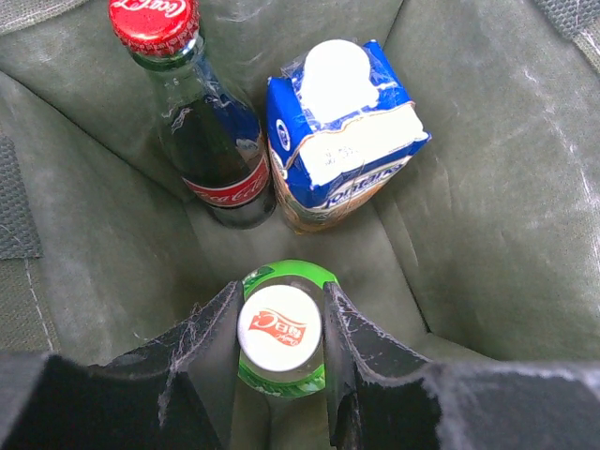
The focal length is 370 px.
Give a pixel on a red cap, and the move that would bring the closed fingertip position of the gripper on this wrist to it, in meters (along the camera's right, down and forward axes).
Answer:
(156,24), offset (-0.038, -0.089, -0.035)

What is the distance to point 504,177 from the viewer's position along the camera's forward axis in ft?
0.63

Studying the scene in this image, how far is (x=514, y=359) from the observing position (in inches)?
9.23

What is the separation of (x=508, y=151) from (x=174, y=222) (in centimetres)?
24.8

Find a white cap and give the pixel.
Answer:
[278, 326]

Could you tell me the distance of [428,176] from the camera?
0.27 metres

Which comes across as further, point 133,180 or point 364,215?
point 364,215

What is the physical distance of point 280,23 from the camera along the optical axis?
0.569 ft

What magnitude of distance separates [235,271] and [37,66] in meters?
0.26

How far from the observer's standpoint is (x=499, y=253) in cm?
21.4

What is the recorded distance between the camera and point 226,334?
90 mm

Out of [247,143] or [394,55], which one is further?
[394,55]

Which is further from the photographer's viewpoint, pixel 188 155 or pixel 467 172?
pixel 467 172

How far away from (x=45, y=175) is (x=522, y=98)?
0.20 meters

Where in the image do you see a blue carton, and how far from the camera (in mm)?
(342, 131), 165 mm

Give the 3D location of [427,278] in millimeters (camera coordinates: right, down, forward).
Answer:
(112, 46, 330)

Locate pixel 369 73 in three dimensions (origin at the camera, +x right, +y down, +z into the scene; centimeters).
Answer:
(3.0, -7.1, 16.8)

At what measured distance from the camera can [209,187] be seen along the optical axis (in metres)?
0.22

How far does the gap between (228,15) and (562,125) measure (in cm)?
14.7

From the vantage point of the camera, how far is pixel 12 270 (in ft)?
0.33
